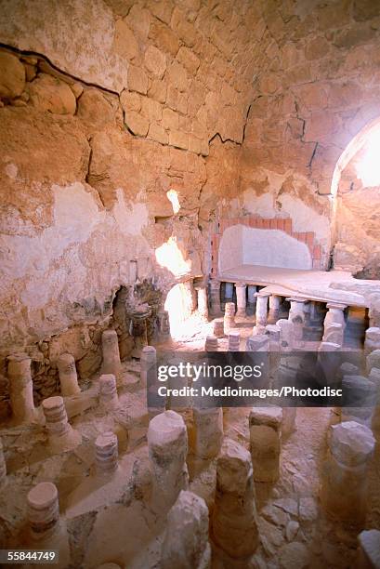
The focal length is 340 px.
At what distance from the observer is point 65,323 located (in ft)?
10.4

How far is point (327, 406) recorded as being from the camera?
2.78m

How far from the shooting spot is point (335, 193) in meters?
5.56

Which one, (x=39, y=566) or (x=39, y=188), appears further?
(x=39, y=188)

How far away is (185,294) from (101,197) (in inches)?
80.0

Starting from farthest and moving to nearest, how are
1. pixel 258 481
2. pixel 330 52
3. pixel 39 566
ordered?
pixel 330 52
pixel 258 481
pixel 39 566

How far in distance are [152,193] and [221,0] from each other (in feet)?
7.36

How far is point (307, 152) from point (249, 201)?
1.14 m

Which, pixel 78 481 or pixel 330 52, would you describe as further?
pixel 330 52

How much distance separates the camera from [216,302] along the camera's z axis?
211 inches

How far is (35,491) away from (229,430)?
1386 mm

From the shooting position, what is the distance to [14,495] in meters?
2.07

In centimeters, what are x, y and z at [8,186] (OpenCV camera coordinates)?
(-139, -75, 257)

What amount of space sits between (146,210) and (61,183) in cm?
114

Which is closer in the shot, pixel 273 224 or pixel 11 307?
pixel 11 307

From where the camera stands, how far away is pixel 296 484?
2.10 meters

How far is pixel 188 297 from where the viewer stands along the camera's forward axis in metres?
4.95

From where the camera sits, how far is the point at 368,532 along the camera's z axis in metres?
1.44

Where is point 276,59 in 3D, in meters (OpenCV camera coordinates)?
(1.27, -3.31, 4.93)

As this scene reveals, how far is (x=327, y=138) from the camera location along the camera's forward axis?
5.02 metres

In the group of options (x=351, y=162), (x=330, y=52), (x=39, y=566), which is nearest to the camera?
(x=39, y=566)

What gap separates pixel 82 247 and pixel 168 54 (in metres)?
2.36

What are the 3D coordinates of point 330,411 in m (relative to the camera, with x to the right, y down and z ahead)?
(1.11, 1.00, 2.66)
